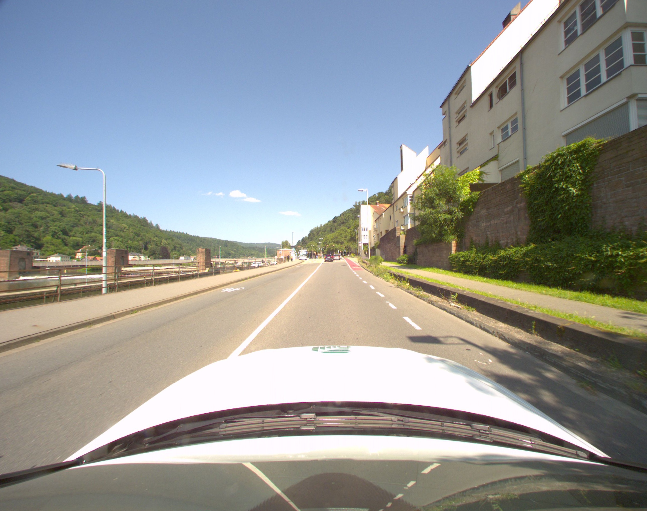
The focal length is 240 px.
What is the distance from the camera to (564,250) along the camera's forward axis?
783cm

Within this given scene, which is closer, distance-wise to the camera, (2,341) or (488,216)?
(2,341)

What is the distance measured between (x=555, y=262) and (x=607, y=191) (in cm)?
247

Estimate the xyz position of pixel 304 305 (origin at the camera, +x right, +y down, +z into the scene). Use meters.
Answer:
(-0.72, 1.57, 7.48)

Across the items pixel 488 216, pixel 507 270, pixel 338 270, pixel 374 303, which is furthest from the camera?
pixel 338 270

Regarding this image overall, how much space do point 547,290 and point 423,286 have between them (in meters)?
3.65

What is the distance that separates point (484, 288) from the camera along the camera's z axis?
854 cm

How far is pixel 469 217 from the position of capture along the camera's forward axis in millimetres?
14865

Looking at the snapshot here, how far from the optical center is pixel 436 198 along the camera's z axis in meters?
15.9

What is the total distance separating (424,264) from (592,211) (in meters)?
12.7

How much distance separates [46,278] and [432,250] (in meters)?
20.1

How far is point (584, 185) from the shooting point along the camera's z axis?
805cm

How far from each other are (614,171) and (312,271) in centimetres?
1926

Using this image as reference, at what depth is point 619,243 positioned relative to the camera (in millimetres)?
6471

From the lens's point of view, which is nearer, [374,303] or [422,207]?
[374,303]

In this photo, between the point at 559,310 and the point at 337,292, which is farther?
the point at 337,292

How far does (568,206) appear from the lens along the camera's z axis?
8.41m

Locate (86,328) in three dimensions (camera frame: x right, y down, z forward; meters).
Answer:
(-5.68, 1.73, 5.68)

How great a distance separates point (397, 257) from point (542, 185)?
19654 millimetres

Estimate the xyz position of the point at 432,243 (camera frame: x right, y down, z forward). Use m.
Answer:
(7.89, -0.82, 18.27)

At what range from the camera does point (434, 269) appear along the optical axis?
649 inches

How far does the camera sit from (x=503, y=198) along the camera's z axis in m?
12.0

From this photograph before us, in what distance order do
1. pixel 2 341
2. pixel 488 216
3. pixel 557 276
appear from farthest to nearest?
pixel 488 216 > pixel 557 276 > pixel 2 341
